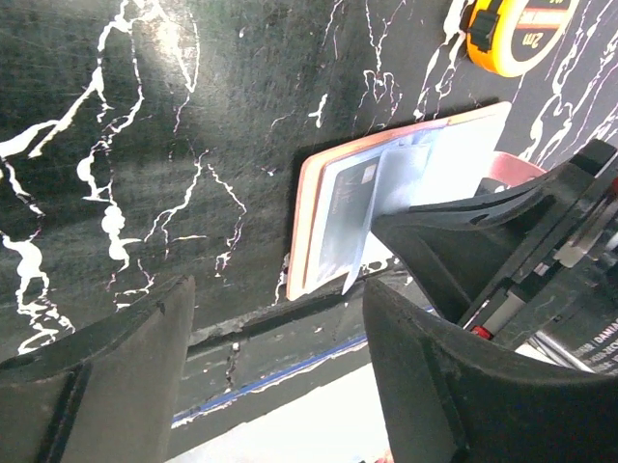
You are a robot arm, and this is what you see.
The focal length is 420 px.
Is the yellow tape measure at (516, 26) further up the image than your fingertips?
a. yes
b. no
a
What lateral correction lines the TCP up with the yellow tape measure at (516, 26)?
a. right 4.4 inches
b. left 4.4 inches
a
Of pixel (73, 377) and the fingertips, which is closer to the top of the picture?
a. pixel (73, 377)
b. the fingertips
b
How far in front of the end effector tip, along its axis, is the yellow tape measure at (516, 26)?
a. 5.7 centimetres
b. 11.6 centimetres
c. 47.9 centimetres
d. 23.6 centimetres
b
